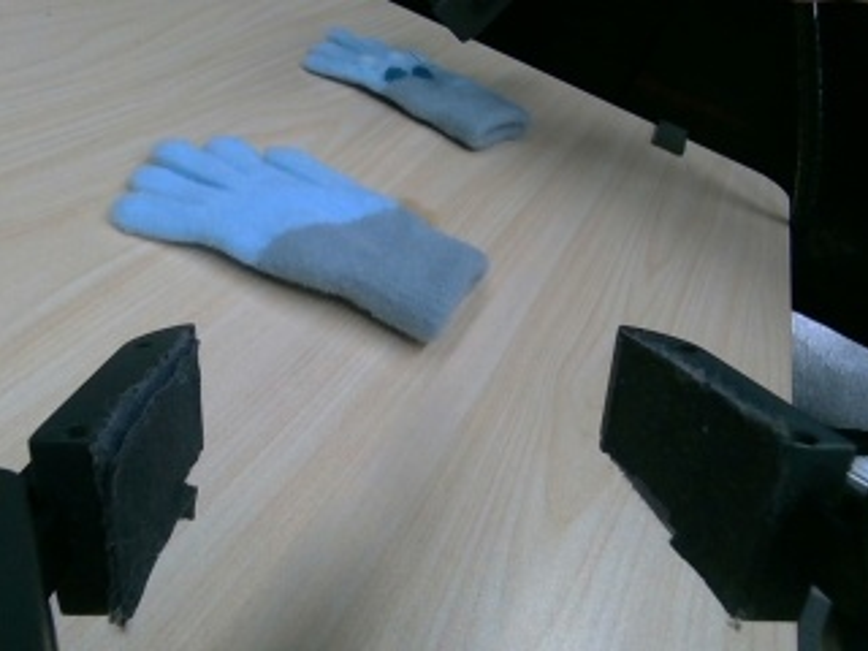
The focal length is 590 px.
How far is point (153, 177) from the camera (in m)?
0.222
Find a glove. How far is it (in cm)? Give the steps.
Pixel: (267, 207)
Opposite edges: (144, 165), (472, 287)
Size in the image = sqrt((472 - 144)^2 + (287 - 165)^2) = 350 px
Real size ≈ 13.3 cm
Distance from the camera = focal length * real size / size in the image = 590 * 13.3 / 350 = 22.4 cm
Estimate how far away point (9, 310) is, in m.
0.171
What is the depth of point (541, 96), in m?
0.396
